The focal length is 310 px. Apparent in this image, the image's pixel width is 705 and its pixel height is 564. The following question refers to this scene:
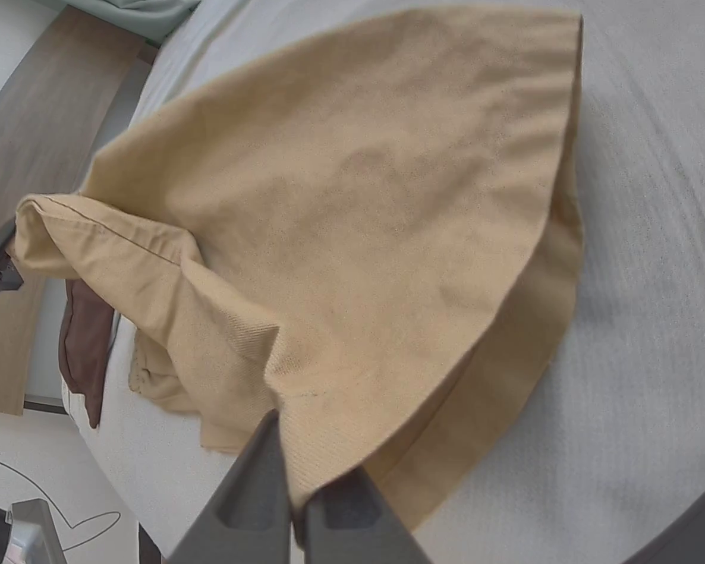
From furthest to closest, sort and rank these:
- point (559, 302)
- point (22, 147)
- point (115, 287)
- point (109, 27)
point (109, 27)
point (22, 147)
point (115, 287)
point (559, 302)

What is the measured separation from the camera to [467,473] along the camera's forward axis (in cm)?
10.6

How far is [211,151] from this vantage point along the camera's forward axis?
0.17m

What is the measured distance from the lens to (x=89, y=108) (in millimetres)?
720

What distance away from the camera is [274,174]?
0.14 m

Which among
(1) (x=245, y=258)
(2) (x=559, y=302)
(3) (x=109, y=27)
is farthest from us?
(3) (x=109, y=27)

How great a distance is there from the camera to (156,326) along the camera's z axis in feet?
0.60

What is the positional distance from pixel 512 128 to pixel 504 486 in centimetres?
12.2

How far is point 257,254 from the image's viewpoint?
5.99 inches

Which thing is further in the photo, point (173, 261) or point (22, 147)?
point (22, 147)

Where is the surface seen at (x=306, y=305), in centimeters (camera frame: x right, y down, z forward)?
(-1.9, 1.0, 12.9)

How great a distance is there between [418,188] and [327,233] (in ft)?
0.14

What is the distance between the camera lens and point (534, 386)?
101 millimetres

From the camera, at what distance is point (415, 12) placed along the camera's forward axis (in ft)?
0.34

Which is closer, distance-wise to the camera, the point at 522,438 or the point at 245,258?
the point at 522,438

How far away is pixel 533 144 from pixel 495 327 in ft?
0.20

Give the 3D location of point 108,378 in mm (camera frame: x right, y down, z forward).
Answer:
(-351, 155, 359)

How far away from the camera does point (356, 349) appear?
10.8 centimetres

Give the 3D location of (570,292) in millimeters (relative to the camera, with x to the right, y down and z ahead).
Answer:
(76, 5, 98)

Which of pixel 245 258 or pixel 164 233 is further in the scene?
pixel 164 233

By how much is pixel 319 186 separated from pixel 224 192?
0.07 metres

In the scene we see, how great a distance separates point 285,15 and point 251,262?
32.8 centimetres

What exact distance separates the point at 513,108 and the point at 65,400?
99.0 cm
